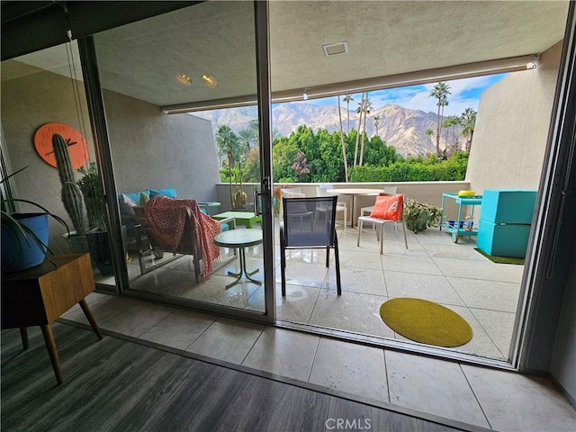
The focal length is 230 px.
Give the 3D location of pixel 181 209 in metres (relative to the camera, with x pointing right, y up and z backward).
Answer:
(-0.94, 0.06, -2.02)

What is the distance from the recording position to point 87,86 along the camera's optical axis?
1.99m

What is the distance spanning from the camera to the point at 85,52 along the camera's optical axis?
1.93 meters

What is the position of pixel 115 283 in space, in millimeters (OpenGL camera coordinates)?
(-1732, -674, -2307)

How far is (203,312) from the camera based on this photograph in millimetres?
2006

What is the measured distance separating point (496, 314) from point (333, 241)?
142 centimetres

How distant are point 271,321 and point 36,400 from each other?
1369 mm

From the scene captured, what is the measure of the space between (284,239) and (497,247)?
292 cm

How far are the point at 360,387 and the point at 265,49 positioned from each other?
6.89 feet

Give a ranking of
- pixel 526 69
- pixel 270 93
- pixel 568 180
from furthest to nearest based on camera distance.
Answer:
1. pixel 526 69
2. pixel 270 93
3. pixel 568 180

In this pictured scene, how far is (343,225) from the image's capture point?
4.80 metres

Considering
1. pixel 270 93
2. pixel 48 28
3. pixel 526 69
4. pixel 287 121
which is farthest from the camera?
pixel 287 121

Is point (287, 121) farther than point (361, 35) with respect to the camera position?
Yes

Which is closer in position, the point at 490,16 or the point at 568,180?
the point at 568,180

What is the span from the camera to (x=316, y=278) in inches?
102

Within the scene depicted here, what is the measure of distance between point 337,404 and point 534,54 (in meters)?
4.61

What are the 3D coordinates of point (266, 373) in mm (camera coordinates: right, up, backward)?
(-127, -942, -1376)

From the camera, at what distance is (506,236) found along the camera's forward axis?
9.77 ft

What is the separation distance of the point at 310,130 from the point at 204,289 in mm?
7984

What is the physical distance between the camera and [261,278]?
1853 millimetres

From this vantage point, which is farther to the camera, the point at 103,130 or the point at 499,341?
the point at 103,130

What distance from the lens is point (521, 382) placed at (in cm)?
128

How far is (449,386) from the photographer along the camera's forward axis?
127cm
